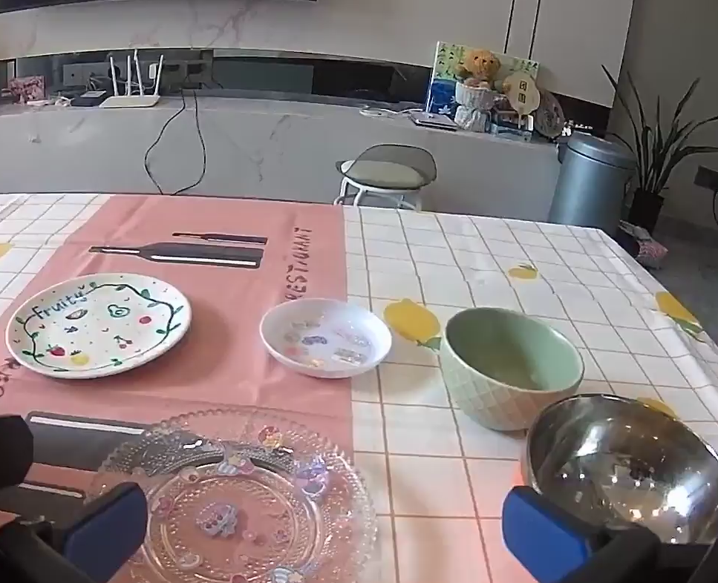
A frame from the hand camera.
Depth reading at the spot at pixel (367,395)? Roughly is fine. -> Roughly 0.38m from the viewpoint.
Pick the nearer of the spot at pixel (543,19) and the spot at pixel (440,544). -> It's the spot at pixel (440,544).
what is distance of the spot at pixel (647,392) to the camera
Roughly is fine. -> Maybe 0.43m.
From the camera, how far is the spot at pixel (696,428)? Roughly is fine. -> The camera is 0.40m from the spot at pixel (696,428).
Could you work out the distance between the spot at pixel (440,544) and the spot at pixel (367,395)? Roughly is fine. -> Approximately 0.13m.
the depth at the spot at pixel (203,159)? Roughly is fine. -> Maybe 1.81m.
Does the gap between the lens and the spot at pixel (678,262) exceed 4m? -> no
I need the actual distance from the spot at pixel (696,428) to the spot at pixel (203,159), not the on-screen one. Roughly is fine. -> Just about 1.72m.
